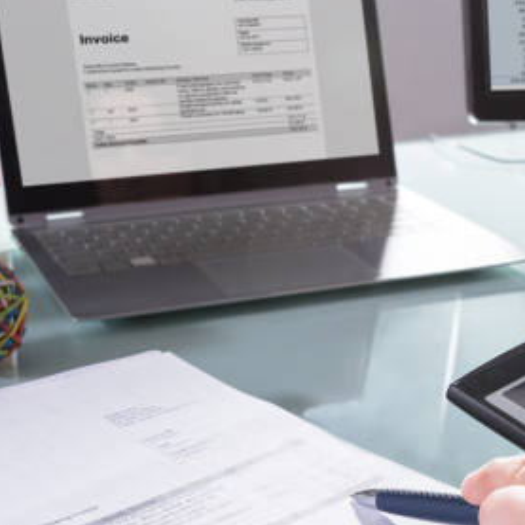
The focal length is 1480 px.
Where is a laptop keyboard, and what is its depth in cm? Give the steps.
Location: (228, 232)
Endpoints: (46, 251), (444, 220)
Apparent size = sqrt((444 - 46)**2 + (251 - 220)**2) = 399 px
Real size ~ 26.0 cm
Depth = focal length * real size / apparent size = 1480 * 26.0 / 399 = 96.4 cm
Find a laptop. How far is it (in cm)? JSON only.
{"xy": [199, 122], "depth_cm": 98.8}
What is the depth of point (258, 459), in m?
0.676
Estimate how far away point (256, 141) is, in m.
1.005
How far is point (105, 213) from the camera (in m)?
0.980
